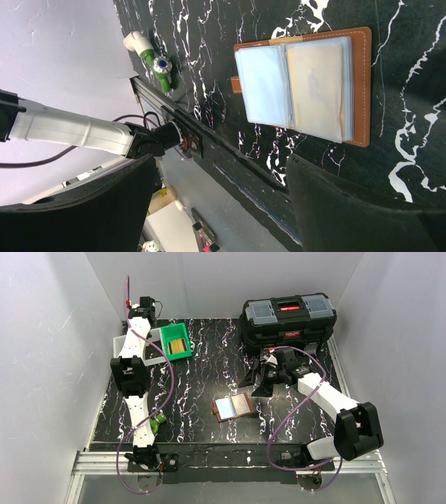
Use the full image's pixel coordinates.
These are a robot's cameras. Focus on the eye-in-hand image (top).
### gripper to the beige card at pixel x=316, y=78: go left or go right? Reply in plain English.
The answer is right.

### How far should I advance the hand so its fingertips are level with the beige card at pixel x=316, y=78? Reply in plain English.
8.7 cm in the pointing direction.

